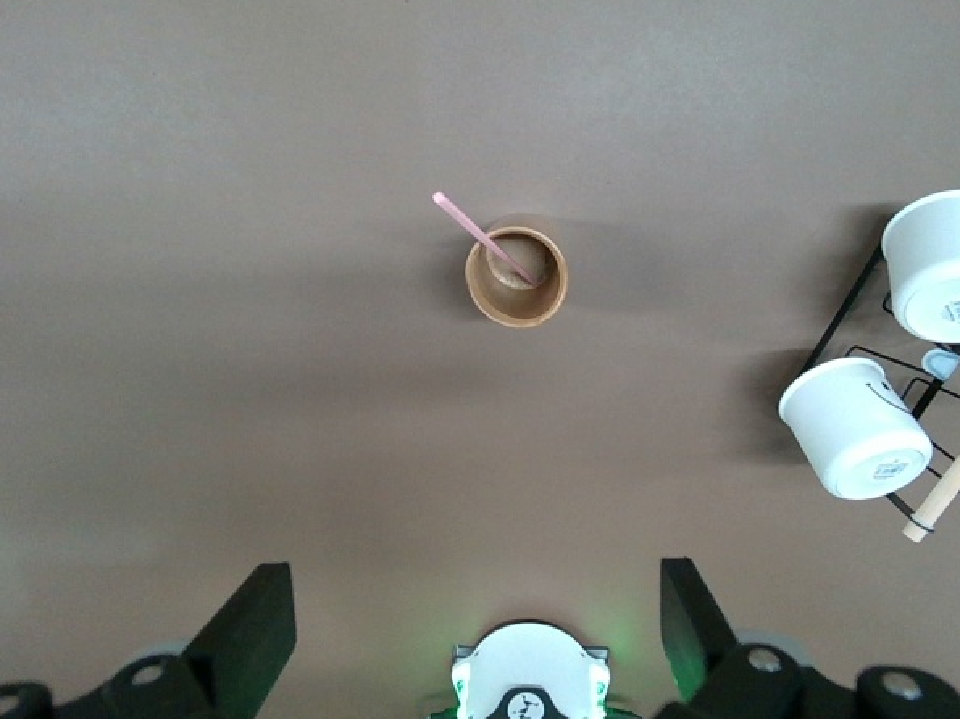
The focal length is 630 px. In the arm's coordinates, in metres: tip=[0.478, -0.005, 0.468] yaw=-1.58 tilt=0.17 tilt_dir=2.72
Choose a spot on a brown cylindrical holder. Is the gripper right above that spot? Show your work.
Brown cylindrical holder: at (513, 303)
Spot straight below the gripper: (536, 279)
Gap right in the picture ≈ -0.020 m
Gap up in the picture ≈ -0.019 m
Picture right, in the arm's axes = (cos(yaw), sin(yaw)) = (cos(-1.58), sin(-1.58)) = (-0.009, -1.000)
Picture up, in the arm's axes = (-sin(yaw), cos(yaw)) = (1.000, -0.009)
Move = gap right × picture right + gap up × picture up = -0.020 × (-0.009, -1.000) + (-0.019) × (1.000, -0.009) = (-0.019, 0.020) m
New position = tip + move = (0.478, -0.005) + (-0.019, 0.020) = (0.459, 0.015) m
Length of the move = √((-0.019)² + 0.020²) = 0.028 m
Lined up (within 0.02 m)? 0.028 ≥ 0.02, so no
